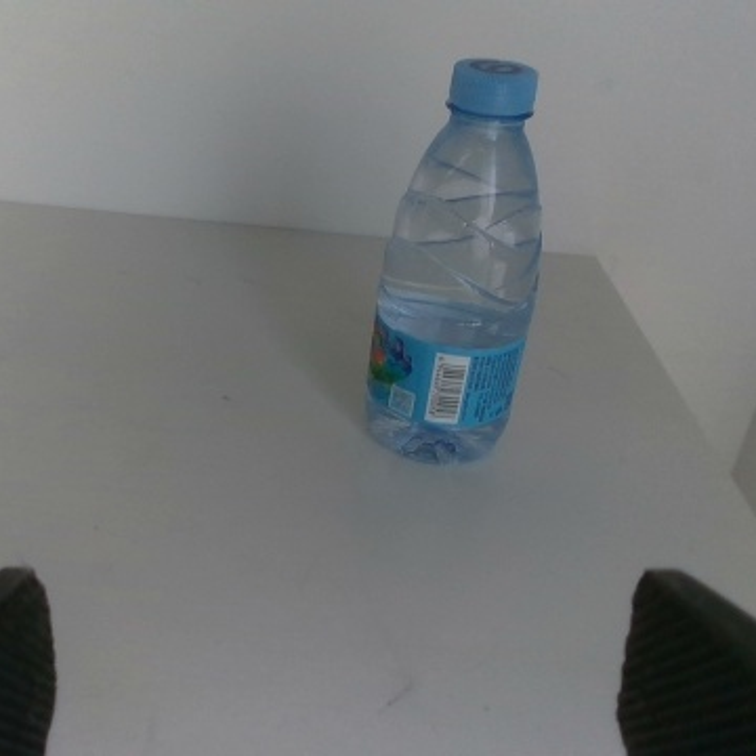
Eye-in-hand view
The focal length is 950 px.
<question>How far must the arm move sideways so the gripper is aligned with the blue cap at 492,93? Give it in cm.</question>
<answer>6.5 cm to the right.</answer>
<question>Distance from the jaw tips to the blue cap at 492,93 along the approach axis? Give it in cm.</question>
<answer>26.2 cm.</answer>
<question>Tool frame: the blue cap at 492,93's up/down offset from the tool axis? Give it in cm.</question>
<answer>4.7 cm up.</answer>
